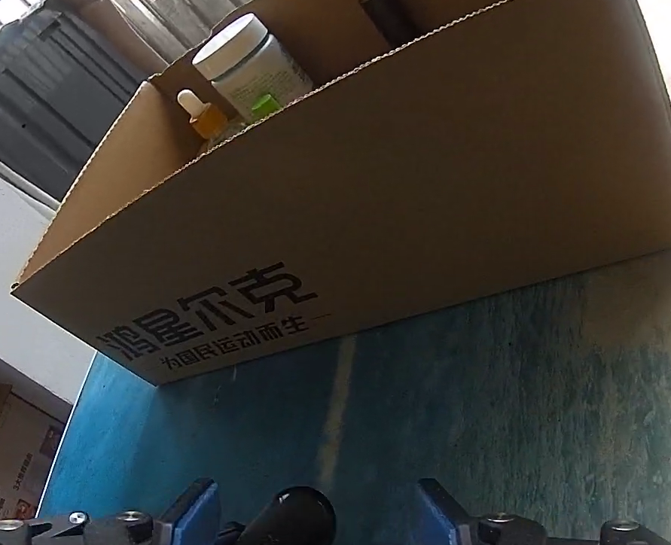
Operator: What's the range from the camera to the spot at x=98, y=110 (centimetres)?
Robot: Around 119.3 centimetres
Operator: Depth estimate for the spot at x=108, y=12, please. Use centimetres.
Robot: Around 120.1 centimetres
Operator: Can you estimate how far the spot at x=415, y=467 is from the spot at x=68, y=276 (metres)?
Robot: Around 0.182 metres
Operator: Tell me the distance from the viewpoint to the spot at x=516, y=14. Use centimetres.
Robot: Around 13.6 centimetres
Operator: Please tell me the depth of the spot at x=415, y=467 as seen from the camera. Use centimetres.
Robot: Around 20.4 centimetres
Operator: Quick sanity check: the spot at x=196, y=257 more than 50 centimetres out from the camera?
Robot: Nope
